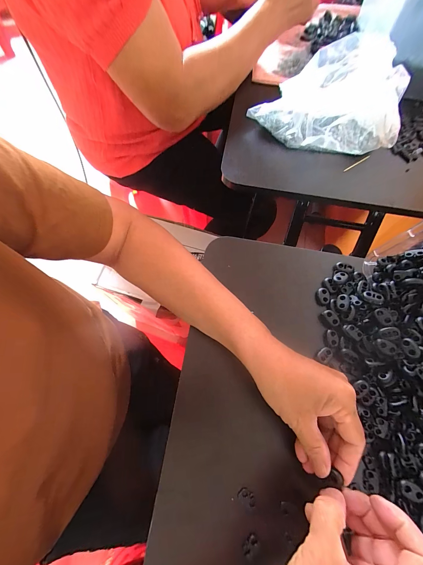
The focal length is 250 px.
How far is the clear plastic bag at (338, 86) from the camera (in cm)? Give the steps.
Opposite edges: (246, 115), (399, 115)
Physical span ≈ 23.9 cm
Span in the image = 399 - 246 = 153 px
Depth = focal length * physical span / span in the image = 250 * 23.9 / 153 = 39.1 cm
